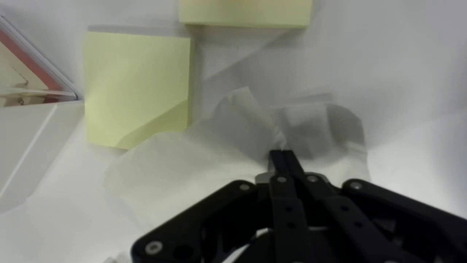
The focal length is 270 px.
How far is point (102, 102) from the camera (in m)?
0.184
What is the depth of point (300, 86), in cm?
16.3
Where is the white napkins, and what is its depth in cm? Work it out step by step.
Location: (175, 175)
Edges: (104, 180), (361, 121)
Size in the image = sqrt((361 - 104)^2 + (180 - 121)^2) = 264 px
Physical size ≈ 18.2 cm
Distance from the camera = focal length * physical size / size in the image = 270 * 18.2 / 264 = 18.6 cm
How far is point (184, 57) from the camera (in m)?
0.165
